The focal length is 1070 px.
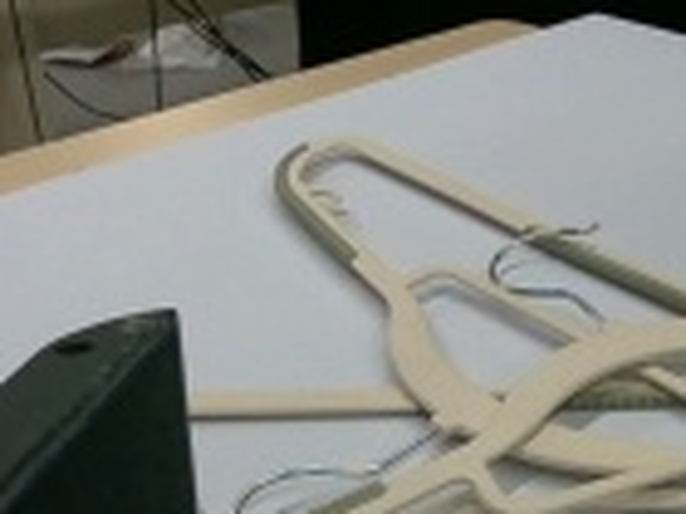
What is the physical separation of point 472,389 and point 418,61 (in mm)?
415

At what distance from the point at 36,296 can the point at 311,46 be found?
4.188 feet

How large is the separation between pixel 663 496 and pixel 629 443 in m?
0.027

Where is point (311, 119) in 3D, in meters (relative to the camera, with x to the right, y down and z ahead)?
(-0.015, -0.073, 0.582)

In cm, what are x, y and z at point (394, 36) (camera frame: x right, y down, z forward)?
(8.3, -33.2, 162.5)

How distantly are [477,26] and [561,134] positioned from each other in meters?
0.251

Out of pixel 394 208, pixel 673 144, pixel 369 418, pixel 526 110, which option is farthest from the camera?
pixel 526 110

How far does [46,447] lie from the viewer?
78mm

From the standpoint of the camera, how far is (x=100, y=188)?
516 millimetres

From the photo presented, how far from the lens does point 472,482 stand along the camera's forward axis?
308mm

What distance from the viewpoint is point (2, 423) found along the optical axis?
8.2cm

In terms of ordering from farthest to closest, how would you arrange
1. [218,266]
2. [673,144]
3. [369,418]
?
[673,144] > [218,266] > [369,418]

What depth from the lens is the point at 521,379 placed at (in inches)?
14.06

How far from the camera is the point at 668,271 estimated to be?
0.418 m

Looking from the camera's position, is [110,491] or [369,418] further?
[369,418]

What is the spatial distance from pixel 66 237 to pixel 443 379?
0.651 ft

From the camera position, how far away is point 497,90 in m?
0.610

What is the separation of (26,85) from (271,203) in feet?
4.584

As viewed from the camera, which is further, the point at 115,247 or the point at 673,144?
the point at 673,144

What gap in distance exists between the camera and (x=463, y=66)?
0.653 meters

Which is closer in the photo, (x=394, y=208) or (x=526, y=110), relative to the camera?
(x=394, y=208)

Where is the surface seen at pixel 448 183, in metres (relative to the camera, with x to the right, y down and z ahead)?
(0.050, -0.034, 0.495)

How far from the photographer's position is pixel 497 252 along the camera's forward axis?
0.442 m
